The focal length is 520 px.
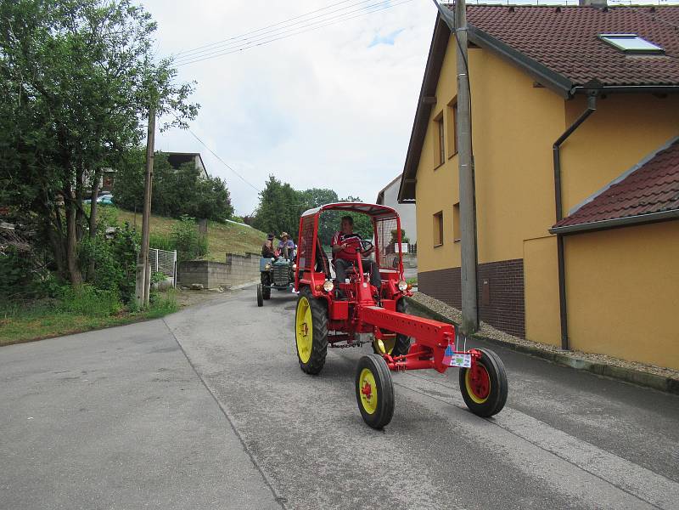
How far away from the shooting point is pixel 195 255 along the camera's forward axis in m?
21.6

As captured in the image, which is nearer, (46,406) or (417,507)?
(417,507)

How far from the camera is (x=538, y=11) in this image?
1305cm

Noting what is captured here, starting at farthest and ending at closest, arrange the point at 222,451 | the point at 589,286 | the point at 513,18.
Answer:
the point at 513,18, the point at 589,286, the point at 222,451

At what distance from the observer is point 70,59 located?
12.5 m

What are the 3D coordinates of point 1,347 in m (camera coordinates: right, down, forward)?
(-6.44, 1.75, 9.95)

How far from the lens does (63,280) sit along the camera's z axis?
1421 cm

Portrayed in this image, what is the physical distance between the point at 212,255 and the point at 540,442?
2202cm

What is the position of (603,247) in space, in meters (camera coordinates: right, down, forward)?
(3.99, -0.11, 7.88)

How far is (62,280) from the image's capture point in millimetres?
14195

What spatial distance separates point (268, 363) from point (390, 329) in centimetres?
295

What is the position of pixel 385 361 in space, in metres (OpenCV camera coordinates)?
(0.45, 1.03, 5.06)

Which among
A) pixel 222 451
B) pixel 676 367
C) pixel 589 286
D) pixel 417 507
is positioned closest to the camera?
pixel 417 507

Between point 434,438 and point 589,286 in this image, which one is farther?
point 589,286

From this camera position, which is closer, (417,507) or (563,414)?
(417,507)

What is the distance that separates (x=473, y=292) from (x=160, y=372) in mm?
5720

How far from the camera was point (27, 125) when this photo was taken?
1247 cm

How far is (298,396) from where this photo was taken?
5957mm

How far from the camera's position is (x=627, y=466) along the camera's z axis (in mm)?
4043

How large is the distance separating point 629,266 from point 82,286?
12.8m

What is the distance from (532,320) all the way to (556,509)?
21.6 ft

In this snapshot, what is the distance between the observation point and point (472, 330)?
994 cm

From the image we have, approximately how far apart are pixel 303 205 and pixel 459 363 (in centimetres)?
5072
